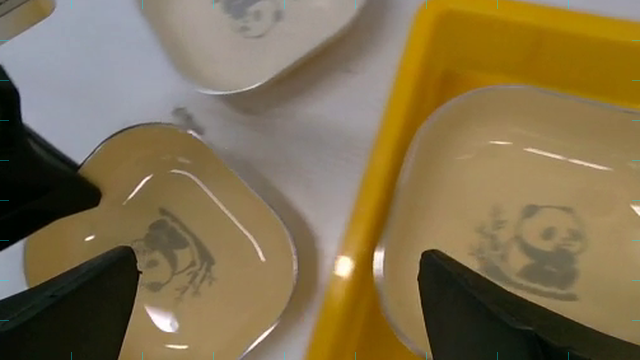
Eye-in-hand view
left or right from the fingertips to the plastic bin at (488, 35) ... Right.
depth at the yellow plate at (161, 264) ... 31.9cm.
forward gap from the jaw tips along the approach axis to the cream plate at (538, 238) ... 6.5cm.
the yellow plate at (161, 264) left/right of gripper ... Left.
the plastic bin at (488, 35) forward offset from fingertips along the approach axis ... 14.9cm.
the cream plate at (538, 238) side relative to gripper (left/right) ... Right.
